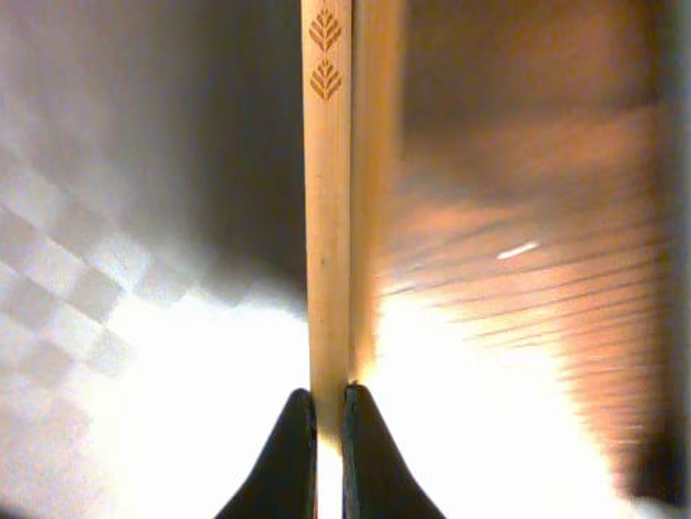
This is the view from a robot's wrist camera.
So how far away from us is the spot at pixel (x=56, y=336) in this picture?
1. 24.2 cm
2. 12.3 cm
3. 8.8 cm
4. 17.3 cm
2.
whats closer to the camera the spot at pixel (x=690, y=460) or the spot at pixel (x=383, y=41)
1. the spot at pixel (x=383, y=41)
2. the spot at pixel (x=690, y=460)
1.
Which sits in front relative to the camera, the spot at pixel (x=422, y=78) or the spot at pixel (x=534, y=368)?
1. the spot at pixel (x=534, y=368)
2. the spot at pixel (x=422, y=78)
2.
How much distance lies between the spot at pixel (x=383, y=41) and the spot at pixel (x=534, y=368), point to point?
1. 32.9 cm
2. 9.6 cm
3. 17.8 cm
2.
